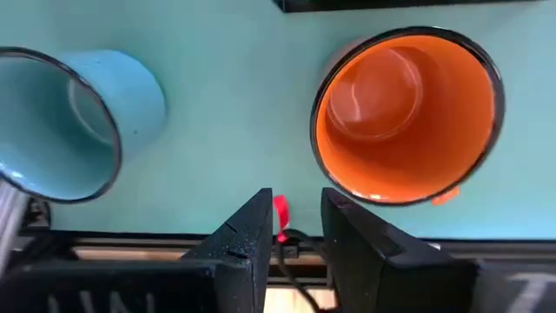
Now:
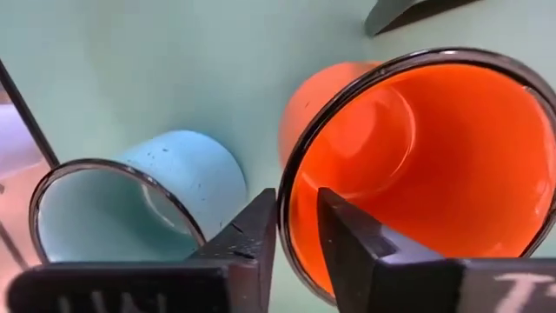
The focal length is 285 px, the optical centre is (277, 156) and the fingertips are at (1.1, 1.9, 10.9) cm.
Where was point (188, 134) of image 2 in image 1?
[123, 56]
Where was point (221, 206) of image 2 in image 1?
[141, 120]
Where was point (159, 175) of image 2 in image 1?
[91, 79]
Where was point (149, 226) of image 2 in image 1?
[70, 127]
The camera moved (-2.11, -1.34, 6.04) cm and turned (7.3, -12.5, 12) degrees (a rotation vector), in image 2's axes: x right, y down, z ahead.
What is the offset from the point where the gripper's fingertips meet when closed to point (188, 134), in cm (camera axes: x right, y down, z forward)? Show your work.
Same point in image 1: (123, 56)
Lens distortion: small
With the camera's turn undone = (123, 56) rotated by (-7.3, 12.5, -12) degrees = (187, 126)
Shift in y = 126 - 134 = -8 px, too small to triangulate
Depth by eye ≈ 22.1 cm
Right of the camera = (x - centre x) * depth / focal length = (188 - 277) * 22.1 / 285 = -6.9 cm
Down from the camera = (y - centre y) * depth / focal length = (134 - 156) * 22.1 / 285 = -1.7 cm
Offset = (right, down, depth) - fingertips = (-6.9, -1.7, 22.1) - (1.1, 1.9, 10.9) = (-8.0, -3.6, 11.2) cm
Would the fingertips close on that exact spot? no
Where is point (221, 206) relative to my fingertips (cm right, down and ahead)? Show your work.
Same point in image 1: (141, 120)
Lens distortion: small
With the camera's turn undone = (141, 120) rotated by (-7.3, 12.5, -12) degrees = (211, 178)
Shift in y = 178 - 206 = -28 px
Pixels from centre = 178 - 156 = 22 px
Depth = (focal length * move down - pixels from centre * move ahead) / shift = (285 * (-1.34) - 22 * 6.04) / (-28) = (-381.9 - 132.88) / (-28) = -514.78 / (-28) = 18.4 cm
Right of the camera = (x - centre x) * depth / focal length = (221 - 277) * 18.4 / 285 = -3.6 cm
Down from the camera = (y - centre y) * depth / focal length = (206 - 156) * 18.4 / 285 = 3.2 cm
Offset = (right, down, depth) - fingertips = (-3.6, 3.2, 18.4) - (1.1, 1.9, 10.9) = (-4.7, 1.3, 7.5) cm
Would the fingertips close on that exact spot? no
